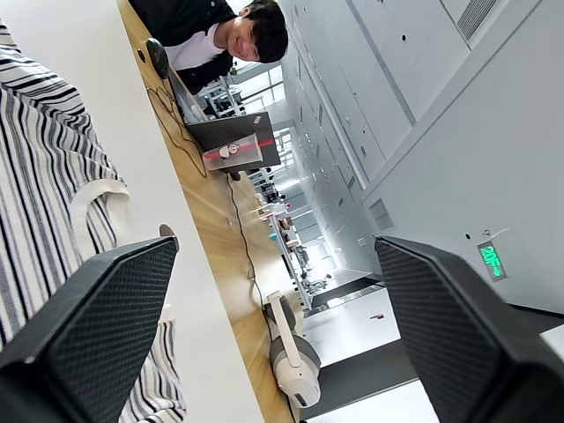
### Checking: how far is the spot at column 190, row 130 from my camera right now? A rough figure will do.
0.79 meters

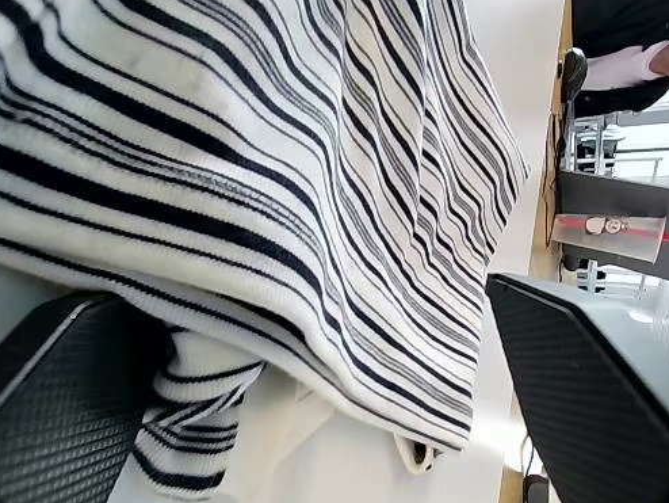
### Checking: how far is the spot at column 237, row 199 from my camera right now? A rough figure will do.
0.08 meters

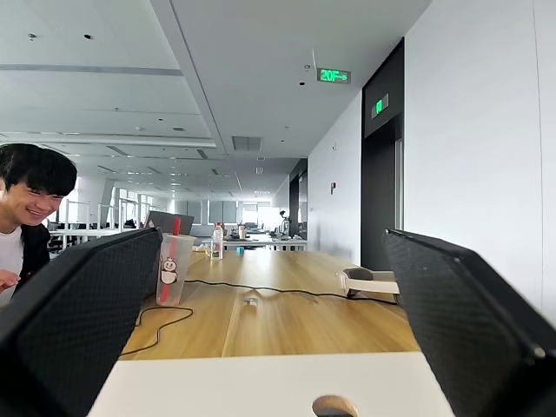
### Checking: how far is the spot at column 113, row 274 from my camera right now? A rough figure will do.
0.07 meters

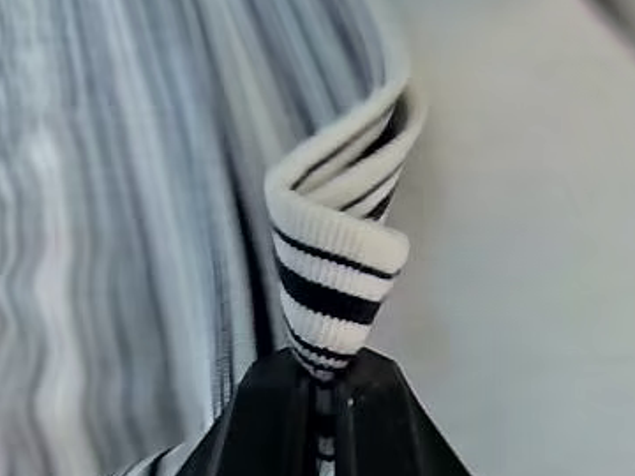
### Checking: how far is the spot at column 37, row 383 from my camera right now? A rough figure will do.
0.14 meters

